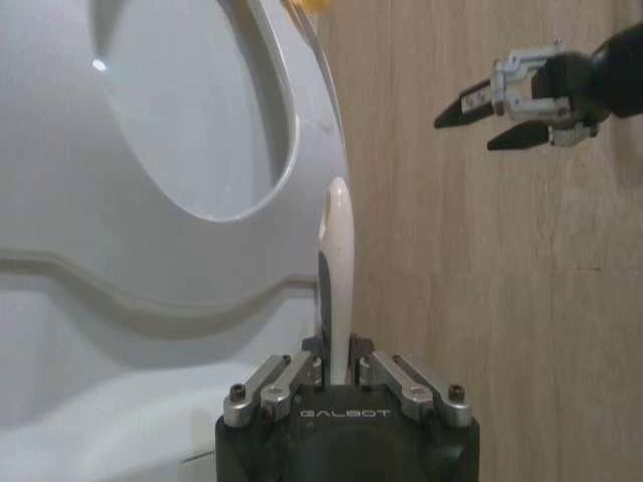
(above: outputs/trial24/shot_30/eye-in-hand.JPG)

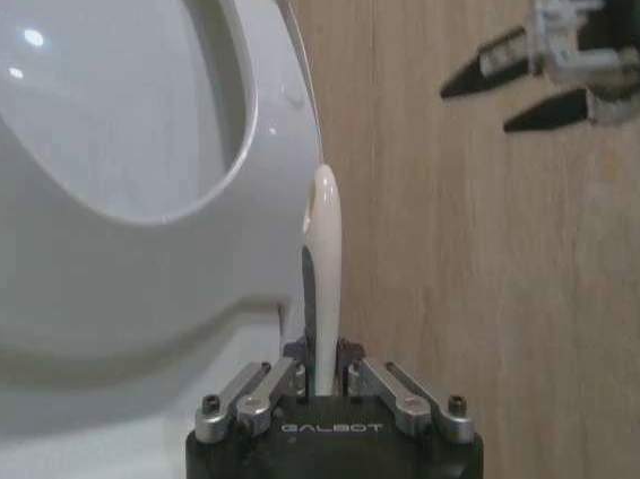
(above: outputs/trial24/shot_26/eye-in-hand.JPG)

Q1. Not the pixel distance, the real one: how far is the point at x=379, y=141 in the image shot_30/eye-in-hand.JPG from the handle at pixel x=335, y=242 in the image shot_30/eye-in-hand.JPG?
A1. 64.7 centimeters

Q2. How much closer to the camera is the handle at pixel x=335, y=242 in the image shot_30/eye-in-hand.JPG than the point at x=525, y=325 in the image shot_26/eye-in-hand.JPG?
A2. 34.7 centimeters

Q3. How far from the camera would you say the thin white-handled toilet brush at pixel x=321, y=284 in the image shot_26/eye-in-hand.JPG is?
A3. 16.4 centimeters

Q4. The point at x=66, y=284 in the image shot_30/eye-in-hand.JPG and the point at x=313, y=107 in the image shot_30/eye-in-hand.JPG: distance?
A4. 28.6 centimeters

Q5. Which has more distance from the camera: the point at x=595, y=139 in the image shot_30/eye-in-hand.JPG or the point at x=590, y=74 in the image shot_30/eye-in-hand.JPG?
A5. the point at x=595, y=139 in the image shot_30/eye-in-hand.JPG

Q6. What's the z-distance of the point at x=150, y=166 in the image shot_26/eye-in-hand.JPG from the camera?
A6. 31.9 centimeters

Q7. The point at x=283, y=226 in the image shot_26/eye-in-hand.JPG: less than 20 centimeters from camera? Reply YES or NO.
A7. NO

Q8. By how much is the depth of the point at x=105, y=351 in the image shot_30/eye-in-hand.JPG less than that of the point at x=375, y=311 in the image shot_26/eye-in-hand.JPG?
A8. 39.3 centimeters

